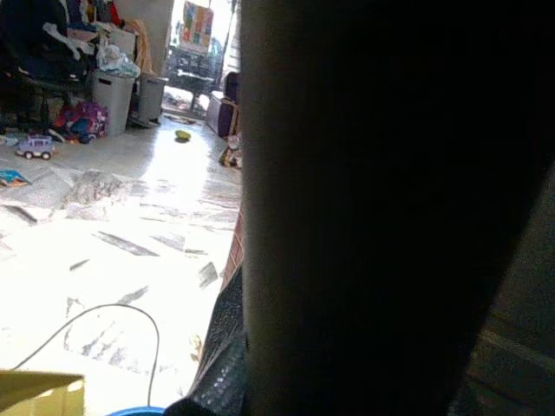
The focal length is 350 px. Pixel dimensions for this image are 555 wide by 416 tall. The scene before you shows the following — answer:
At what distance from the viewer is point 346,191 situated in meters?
0.06

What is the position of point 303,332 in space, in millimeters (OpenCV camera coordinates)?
(5, 26, 72)

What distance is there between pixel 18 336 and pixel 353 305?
124.8cm

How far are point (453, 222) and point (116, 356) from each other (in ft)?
3.81

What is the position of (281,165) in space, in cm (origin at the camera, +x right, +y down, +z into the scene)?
(0.1, -0.7, 6.6)

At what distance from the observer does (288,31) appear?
0.06 meters

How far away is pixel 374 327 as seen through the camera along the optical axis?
69mm

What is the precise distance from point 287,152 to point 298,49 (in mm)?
18

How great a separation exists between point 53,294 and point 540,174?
1.41 m

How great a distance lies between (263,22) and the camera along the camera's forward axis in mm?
63

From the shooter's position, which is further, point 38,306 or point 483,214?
point 38,306

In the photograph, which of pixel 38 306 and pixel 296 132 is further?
pixel 38 306

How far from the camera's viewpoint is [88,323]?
3.613ft

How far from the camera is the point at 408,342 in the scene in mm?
72

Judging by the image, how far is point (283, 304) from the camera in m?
0.07

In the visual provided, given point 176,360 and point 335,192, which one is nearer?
point 335,192

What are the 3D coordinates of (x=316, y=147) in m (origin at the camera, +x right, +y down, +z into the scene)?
(0.007, -0.010, 0.063)

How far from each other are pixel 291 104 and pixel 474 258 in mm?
43

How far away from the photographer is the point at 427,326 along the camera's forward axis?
0.231 ft

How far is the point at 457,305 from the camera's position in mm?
68

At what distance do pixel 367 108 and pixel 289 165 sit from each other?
0.02 meters
